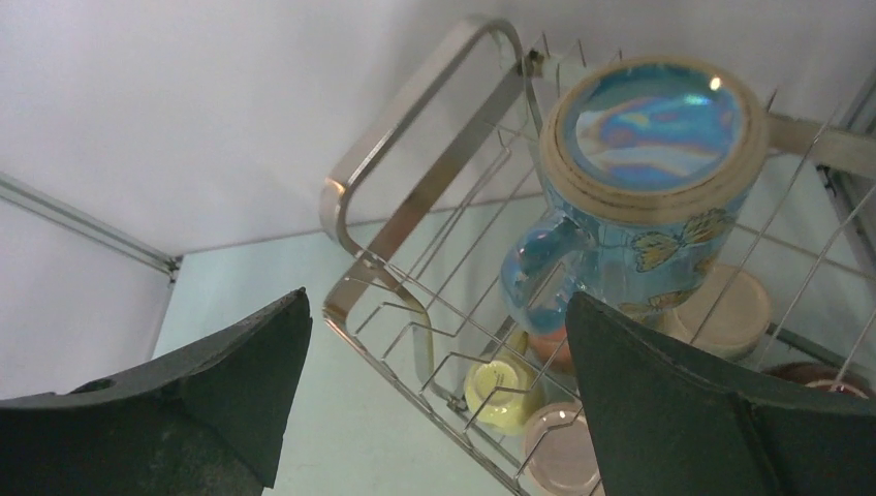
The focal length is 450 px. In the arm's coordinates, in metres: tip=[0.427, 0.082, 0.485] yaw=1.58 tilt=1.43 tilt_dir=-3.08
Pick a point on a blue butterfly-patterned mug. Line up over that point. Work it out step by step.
Blue butterfly-patterned mug: pixel (652, 155)
Going straight down, the gripper lands at: (557, 426)
Gap right in the image ~ 0.081 m
Gap up in the image ~ 0.055 m
Image right, in the arm's axes = (cos(yaw), sin(yaw)) = (cos(1.58), sin(1.58)) = (-0.009, 1.000)
Image up, in the arm's axes = (-sin(yaw), cos(yaw)) = (-1.000, -0.009)
Move = gap right * image right + gap up * image up = 0.081 * (-0.009, 1.000) + 0.055 * (-1.000, -0.009) = (-0.056, 0.081) m
New position = tip + move = (0.427, 0.082) + (-0.056, 0.081) = (0.371, 0.163) m
Length of the move = sqrt((-0.056)**2 + 0.081**2) = 0.098 m
Lined up already (within 0.02 m)? 0.098 >= 0.02, so no
